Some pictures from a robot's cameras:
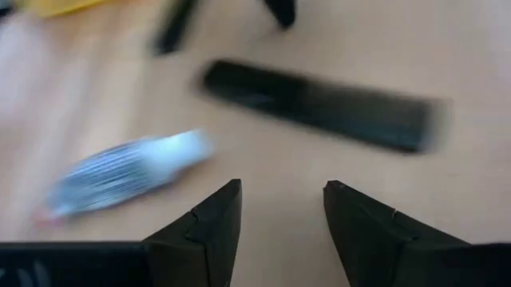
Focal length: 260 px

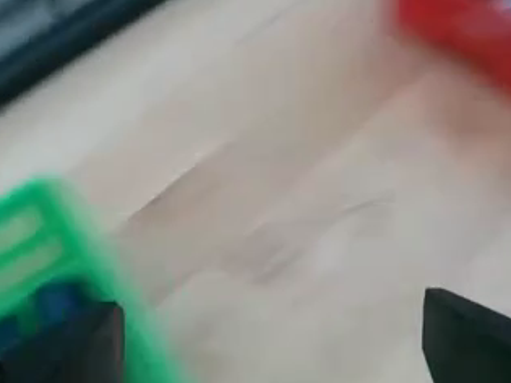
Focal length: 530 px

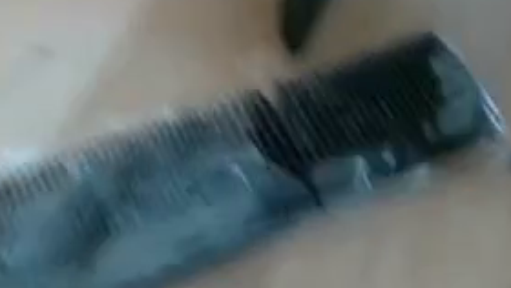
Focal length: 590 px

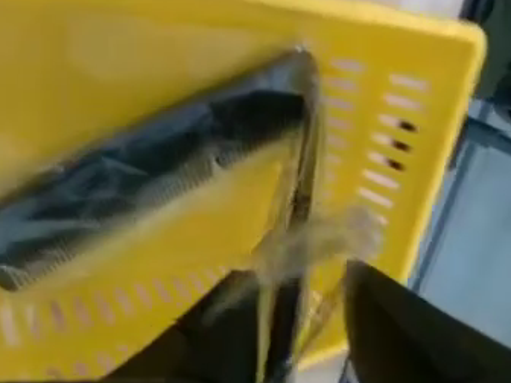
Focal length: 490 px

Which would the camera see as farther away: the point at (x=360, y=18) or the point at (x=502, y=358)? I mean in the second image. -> The point at (x=360, y=18)
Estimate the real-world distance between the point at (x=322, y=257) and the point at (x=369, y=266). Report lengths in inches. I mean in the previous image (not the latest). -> About 0.3 in
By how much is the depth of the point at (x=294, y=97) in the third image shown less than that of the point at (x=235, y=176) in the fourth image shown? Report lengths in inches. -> 2.7 in
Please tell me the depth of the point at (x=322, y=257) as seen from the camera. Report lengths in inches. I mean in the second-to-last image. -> About 4.2 in
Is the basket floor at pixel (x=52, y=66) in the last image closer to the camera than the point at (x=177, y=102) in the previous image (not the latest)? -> No
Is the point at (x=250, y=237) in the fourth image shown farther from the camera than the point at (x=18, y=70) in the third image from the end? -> No
